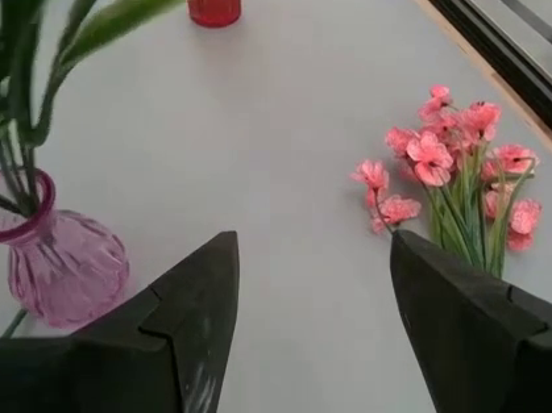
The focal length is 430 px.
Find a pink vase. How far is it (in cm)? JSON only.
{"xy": [69, 266], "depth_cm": 20.6}
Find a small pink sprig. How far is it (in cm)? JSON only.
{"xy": [473, 176], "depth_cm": 29.7}
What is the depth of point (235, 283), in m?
0.09
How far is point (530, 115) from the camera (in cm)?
36.3
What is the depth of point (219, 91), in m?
0.37
